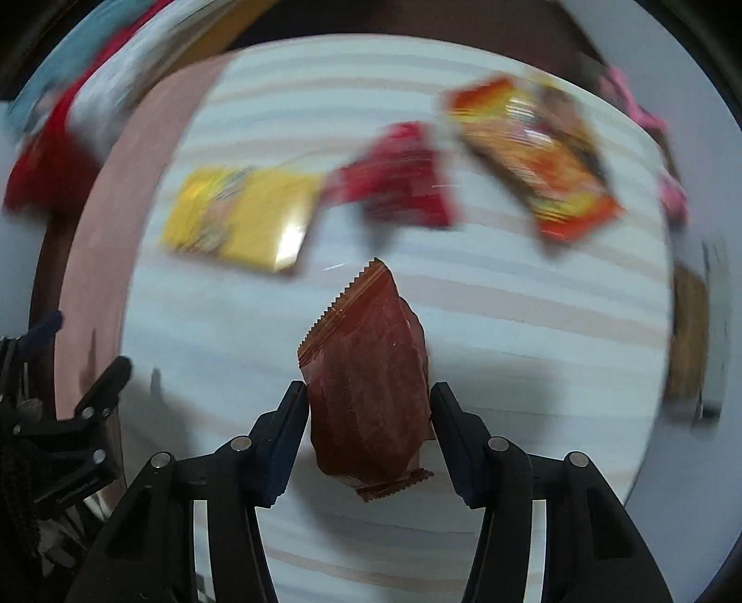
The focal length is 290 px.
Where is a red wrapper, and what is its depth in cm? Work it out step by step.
Location: (364, 356)
Endpoints: (308, 389), (427, 370)
Size in pixels = √((427 - 308)² + (389 - 370)²) = 121 px
Real size ≈ 4.3 cm
Depth = focal length × real size / size in pixels = 290 × 4.3 / 121 = 10.3 cm
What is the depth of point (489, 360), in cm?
12.7
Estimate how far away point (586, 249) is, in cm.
12.5
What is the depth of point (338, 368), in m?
0.096
